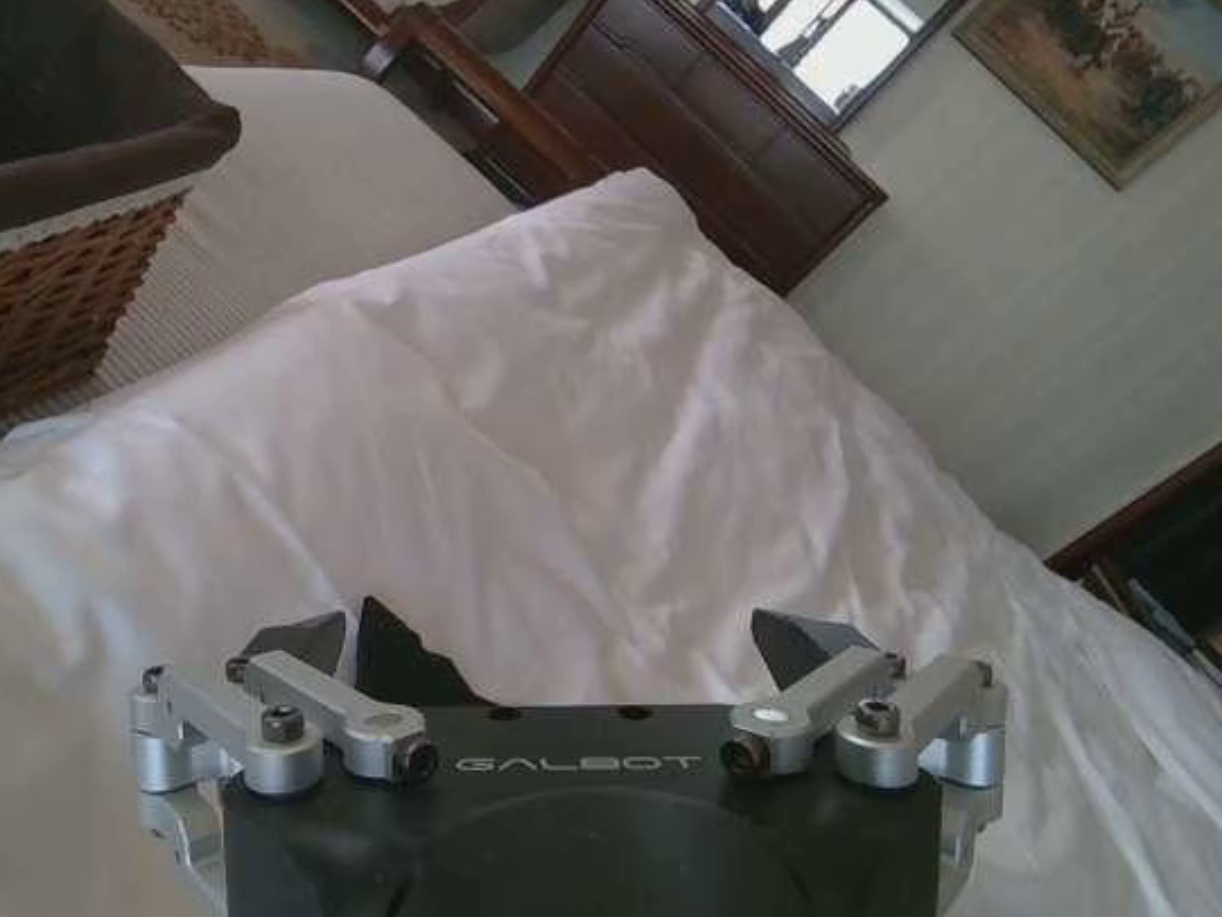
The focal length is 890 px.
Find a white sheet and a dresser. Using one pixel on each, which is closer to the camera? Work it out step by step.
White sheet: pixel (552, 434), depth ≈ 61.8 cm
Dresser: pixel (647, 84), depth ≈ 293.0 cm
Depths: 61.8 < 293.0
Closer: white sheet
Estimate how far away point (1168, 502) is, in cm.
322.5
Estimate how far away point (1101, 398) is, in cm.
329.9
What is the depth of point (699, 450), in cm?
78.6
